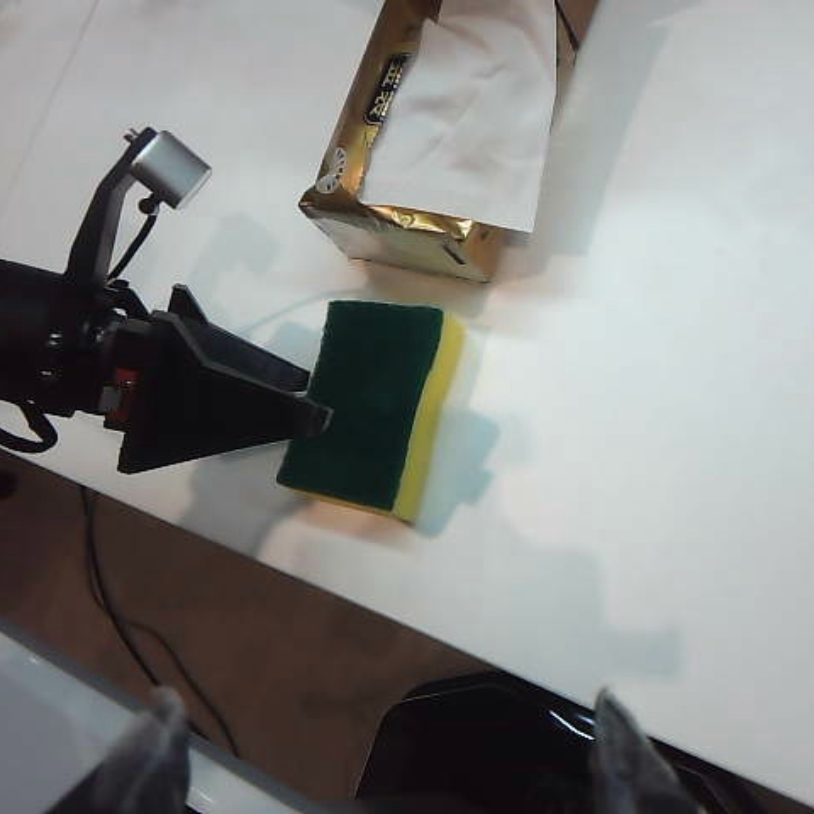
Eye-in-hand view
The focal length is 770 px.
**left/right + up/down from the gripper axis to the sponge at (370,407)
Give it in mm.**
left 44 mm, then down 119 mm

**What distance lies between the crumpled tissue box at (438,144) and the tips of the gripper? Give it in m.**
about 0.319 m

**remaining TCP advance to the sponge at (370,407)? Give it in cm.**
about 26.1 cm

